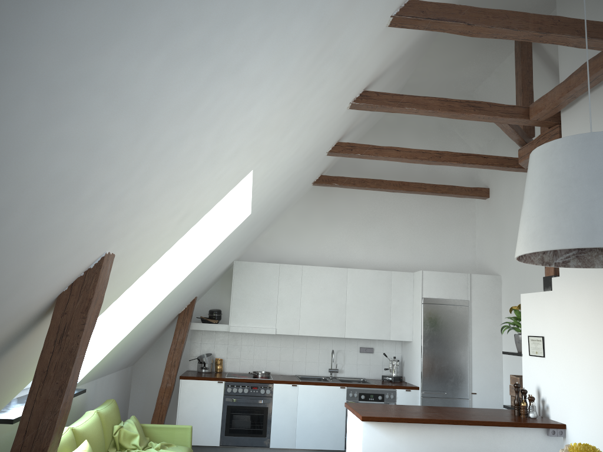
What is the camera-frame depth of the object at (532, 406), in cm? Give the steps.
Opposite edges: (531, 394), (532, 418)
True size parallel to the image plane ≈ 20.7 cm
Size in the image = sqrt((532 - 531)^2 + (418 - 394)^2) = 24 px
Focal length ≈ 520 px
Depth = focal length * true size / size in the image = 520 * 20.7 / 24 = 448.5 cm
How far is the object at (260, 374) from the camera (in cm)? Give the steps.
Opposite edges: (248, 373), (270, 374)
True size parallel to the image plane ≈ 28.5 cm
Size in the image = sqrt((270 - 248)^2 + (374 - 373)^2) = 22 px
Depth = focal length * true size / size in the image = 520 * 28.5 / 22 = 673.6 cm
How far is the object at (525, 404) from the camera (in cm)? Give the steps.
Opposite edges: (524, 394), (524, 417)
True size parallel to the image plane ≈ 20.1 cm
Size in the image = 417 - 394 = 23 px
Depth = focal length * true size / size in the image = 520 * 20.1 / 23 = 454.4 cm
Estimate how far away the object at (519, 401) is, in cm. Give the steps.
Opposite edges: (517, 382), (517, 415)
True size parallel to the image plane ≈ 29.3 cm
Size in the image = 415 - 382 = 33 px
Depth = focal length * true size / size in the image = 520 * 29.3 / 33 = 461.7 cm
